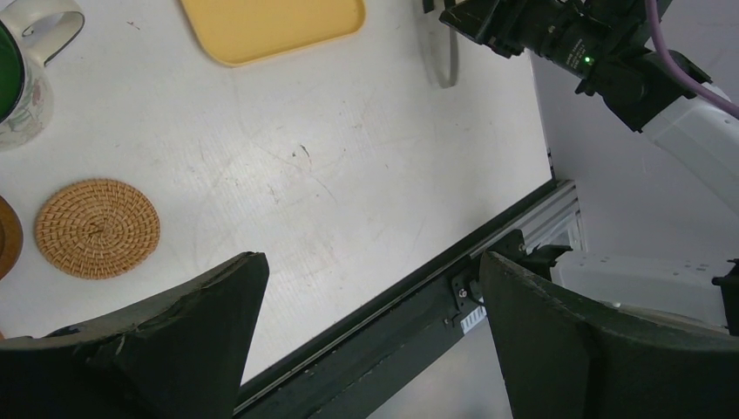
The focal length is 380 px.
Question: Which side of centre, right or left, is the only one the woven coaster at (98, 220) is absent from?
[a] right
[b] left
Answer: a

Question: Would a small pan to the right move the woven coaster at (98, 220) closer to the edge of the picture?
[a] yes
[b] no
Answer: a

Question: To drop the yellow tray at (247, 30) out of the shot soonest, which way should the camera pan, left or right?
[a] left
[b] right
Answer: b

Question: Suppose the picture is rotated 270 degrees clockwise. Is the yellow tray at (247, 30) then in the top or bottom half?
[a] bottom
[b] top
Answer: a

